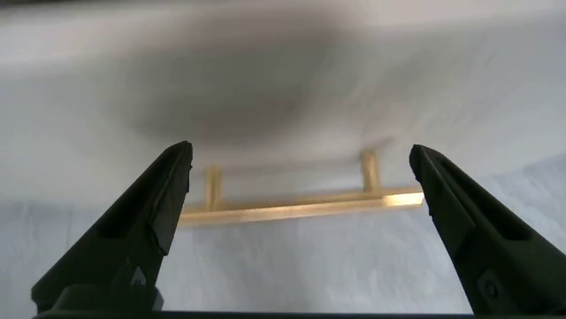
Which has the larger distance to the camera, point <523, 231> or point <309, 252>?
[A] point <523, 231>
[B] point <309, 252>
[B] point <309, 252>
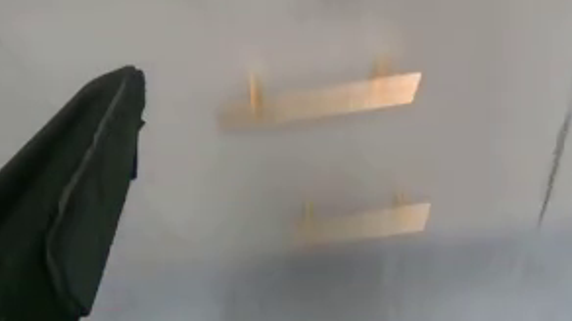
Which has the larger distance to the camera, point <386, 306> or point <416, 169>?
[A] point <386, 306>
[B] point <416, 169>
[A] point <386, 306>
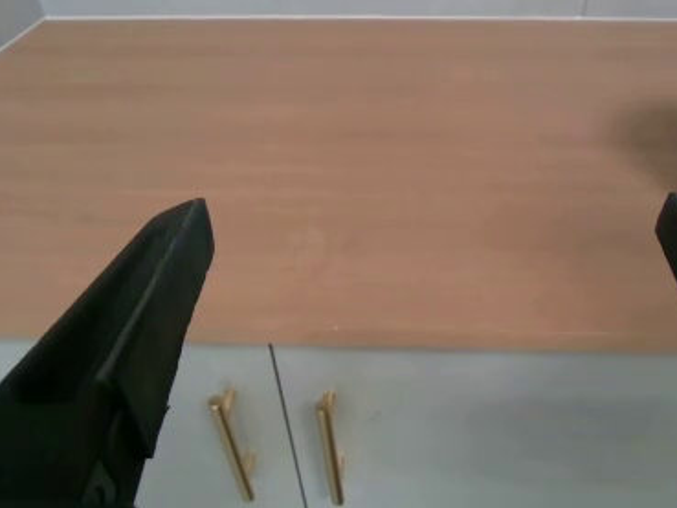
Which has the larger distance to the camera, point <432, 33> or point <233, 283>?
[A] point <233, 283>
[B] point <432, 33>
[B] point <432, 33>
